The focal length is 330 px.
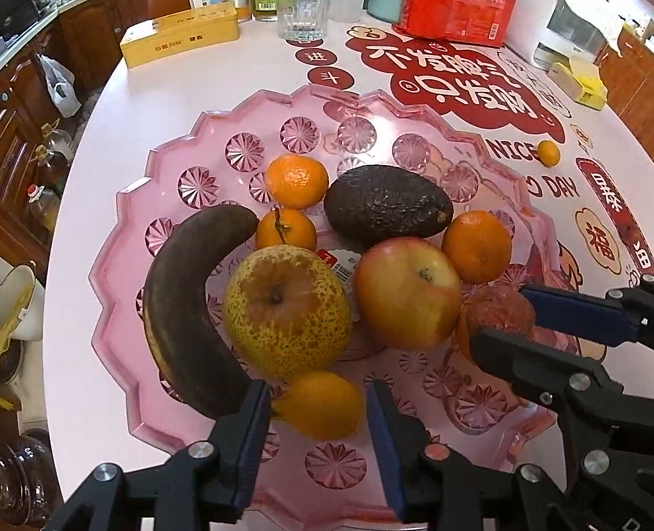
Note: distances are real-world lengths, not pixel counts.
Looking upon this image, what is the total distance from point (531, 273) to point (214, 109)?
0.329m

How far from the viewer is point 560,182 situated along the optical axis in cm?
32.1

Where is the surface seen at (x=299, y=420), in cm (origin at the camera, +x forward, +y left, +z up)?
(13.4, 1.2, -6.9)

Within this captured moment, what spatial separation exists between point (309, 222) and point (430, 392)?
0.417 ft

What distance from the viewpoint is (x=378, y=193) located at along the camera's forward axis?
187mm

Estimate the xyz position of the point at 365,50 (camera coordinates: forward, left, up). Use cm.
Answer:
(40.9, -5.9, 32.5)

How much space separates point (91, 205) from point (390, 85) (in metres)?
0.358

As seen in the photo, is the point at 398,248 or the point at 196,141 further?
the point at 196,141

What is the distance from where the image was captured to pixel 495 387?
152 millimetres

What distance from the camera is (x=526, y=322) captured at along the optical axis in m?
0.112

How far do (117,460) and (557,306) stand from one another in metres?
0.260

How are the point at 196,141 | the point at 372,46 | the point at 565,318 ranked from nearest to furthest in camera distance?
the point at 565,318 < the point at 196,141 < the point at 372,46

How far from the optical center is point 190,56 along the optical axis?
0.376 meters

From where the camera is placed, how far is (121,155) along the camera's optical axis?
0.271 metres

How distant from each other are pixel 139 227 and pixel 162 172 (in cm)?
4.0

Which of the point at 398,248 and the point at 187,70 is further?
the point at 187,70

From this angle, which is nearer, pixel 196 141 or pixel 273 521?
pixel 273 521

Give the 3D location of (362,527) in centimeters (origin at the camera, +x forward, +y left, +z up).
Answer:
(9.7, -1.5, -10.3)

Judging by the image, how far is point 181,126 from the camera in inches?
11.50

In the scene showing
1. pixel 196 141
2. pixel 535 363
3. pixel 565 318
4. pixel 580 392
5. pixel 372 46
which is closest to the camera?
pixel 580 392

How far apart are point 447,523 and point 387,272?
124 mm

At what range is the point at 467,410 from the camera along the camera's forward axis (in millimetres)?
149

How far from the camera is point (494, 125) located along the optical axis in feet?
1.151
